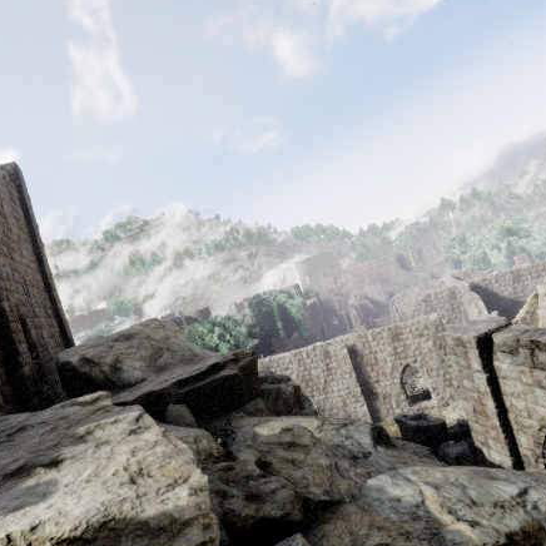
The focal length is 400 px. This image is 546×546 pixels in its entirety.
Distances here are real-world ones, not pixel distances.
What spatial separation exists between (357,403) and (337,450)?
2349cm

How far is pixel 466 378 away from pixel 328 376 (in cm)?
1902

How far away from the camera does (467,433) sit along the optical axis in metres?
16.4

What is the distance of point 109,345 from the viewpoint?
13.8 m

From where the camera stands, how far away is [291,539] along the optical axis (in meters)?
4.32

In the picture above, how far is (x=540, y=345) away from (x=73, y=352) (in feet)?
42.8

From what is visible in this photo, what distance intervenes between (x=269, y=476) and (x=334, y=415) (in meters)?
25.3

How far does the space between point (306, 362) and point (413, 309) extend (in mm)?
12841

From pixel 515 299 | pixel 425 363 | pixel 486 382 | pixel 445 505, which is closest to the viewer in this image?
pixel 445 505

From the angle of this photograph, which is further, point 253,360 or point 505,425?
point 253,360

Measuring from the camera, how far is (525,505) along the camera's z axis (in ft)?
17.9

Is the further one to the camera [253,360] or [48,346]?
[48,346]

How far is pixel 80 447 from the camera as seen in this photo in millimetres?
5564

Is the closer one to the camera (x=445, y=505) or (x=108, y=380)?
(x=445, y=505)

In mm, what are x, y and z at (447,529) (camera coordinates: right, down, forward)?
(2151, 3179, 5048)

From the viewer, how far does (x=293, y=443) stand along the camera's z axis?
283 inches

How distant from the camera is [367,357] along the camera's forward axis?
2915 centimetres

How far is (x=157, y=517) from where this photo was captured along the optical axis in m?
3.47

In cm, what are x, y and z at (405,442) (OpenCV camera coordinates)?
(358, 465, 1107)

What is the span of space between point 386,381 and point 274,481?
24.5 metres

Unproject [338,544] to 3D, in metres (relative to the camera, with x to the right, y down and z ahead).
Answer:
(0.86, 3.60, 5.32)

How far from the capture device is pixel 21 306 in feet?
48.1

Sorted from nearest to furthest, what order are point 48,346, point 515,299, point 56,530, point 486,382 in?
point 56,530, point 486,382, point 48,346, point 515,299
